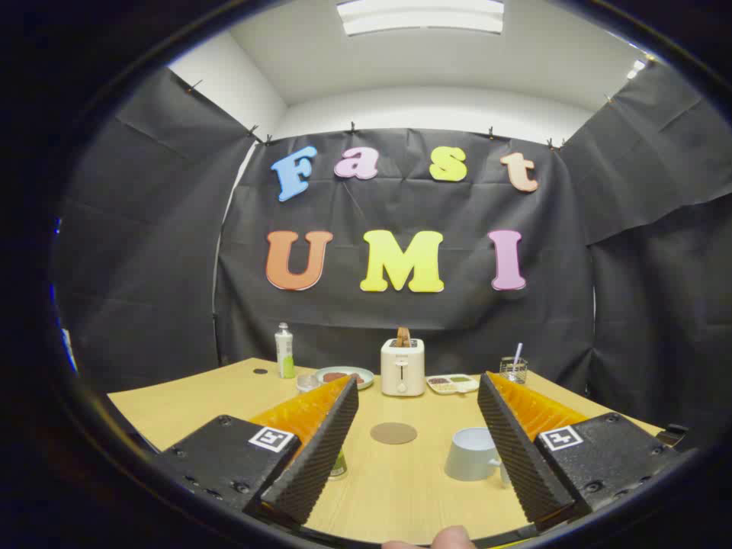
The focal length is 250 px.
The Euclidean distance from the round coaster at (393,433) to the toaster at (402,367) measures 24 centimeters.
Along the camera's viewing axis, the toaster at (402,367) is 60 centimeters out.
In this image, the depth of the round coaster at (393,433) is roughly 38 centimeters.
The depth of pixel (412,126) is 109 centimeters.
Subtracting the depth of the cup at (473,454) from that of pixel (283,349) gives 54 centimeters.
